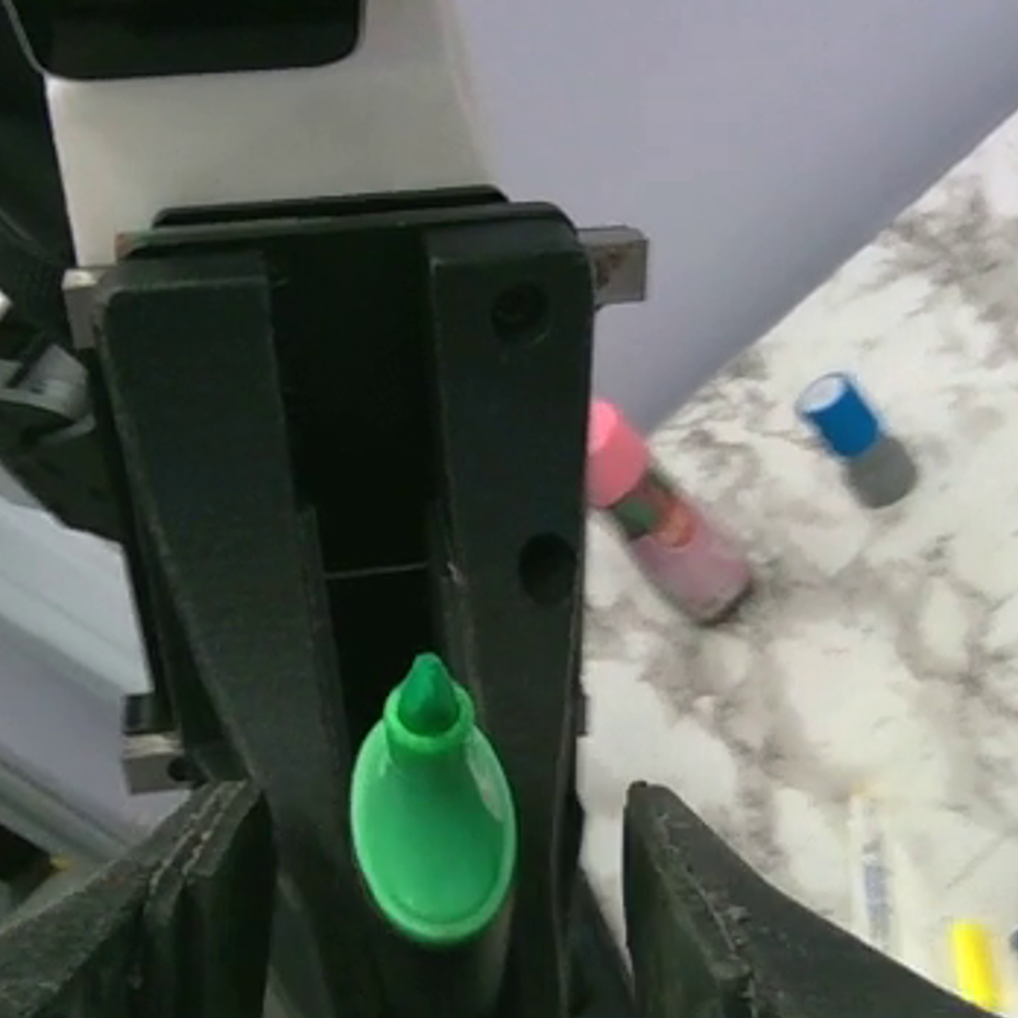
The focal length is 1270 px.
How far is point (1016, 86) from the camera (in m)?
0.79
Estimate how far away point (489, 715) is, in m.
0.16
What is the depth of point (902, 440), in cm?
62.5
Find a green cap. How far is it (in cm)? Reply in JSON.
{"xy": [434, 811], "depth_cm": 12.3}
